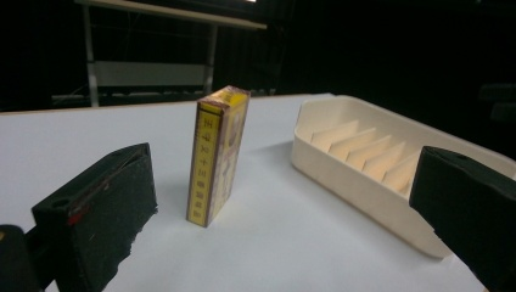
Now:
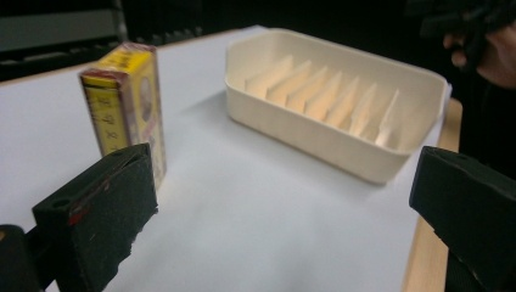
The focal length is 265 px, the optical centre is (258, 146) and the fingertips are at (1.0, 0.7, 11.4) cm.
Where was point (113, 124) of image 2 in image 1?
[208, 141]
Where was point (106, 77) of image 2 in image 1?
[215, 105]
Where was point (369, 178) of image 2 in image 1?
[422, 248]
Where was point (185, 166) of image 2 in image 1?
[246, 194]
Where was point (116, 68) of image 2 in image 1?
[222, 101]
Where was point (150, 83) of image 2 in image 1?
[240, 118]
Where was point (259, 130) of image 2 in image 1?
[317, 181]
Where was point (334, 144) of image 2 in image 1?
[388, 205]
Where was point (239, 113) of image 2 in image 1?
[301, 162]
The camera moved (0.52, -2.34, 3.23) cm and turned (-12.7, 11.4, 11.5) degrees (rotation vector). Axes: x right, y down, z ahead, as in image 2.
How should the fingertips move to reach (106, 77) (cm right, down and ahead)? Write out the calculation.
Same point in image 1: (215, 105)
Lens distortion: small
Without the rotation = (215, 105) rotated by (12.7, -11.4, -11.5) degrees = (139, 54)
Shift in x = 139 - 106 = 33 px
Pixels from centre = 139 - 258 = -119 px
Depth = (focal length · move right - pixels from centre · move ahead) / shift = (265 · 0.52 - (-119) · 3.23) / 33 = (137.8 - (-384.37)) / 33 = 522.17 / 33 = 15.8 cm
Right of the camera = (x - centre x) · depth / focal length = (106 - 258) · 15.8 / 265 = -9.1 cm
Down from the camera = (y - centre y) · depth / focal length = (77 - 146) · 15.8 / 265 = -4.1 cm
Offset = (right, down, depth) - fingertips = (-9.1, -4.1, 15.8) - (1.0, 0.7, 11.4) = (-10.1, -4.8, 4.4) cm
Is that point where the fingertips would close? no
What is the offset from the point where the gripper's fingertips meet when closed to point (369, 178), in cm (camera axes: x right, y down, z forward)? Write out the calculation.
Same point in image 1: (422, 248)
Lens distortion: small
Without the rotation = (422, 248) rotated by (12.7, -11.4, -11.5) degrees = (360, 154)
Shift in y = 154 - 178 = -24 px
Pixels from centre = 154 - 146 = 8 px
Depth = (focal length · move down - pixels from centre · move ahead) / shift = (265 · (-2.34) - 8 · 3.23) / (-24) = (-620.1 - 25.84) / (-24) = -645.94 / (-24) = 26.9 cm
Right of the camera = (x - centre x) · depth / focal length = (369 - 258) · 26.9 / 265 = 11.3 cm
Down from the camera = (y - centre y) · depth / focal length = (178 - 146) · 26.9 / 265 = 3.2 cm
Offset = (right, down, depth) - fingertips = (11.3, 3.2, 26.9) - (1.0, 0.7, 11.4) = (10.3, 2.5, 15.5) cm
Is that point where the fingertips would close? no
